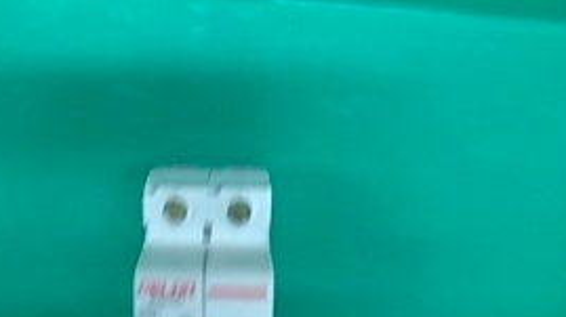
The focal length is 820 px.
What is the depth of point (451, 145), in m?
0.267
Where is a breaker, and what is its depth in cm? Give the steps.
Position in the image: (205, 305)
Edges: (135, 304), (272, 304)
Apparent size = 272 - 135 = 137 px
Physical size ~ 3.5 cm
Distance = focal length * physical size / apparent size = 820 * 3.5 / 137 = 20.9 cm
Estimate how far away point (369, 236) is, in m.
0.272
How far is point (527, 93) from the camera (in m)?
0.264
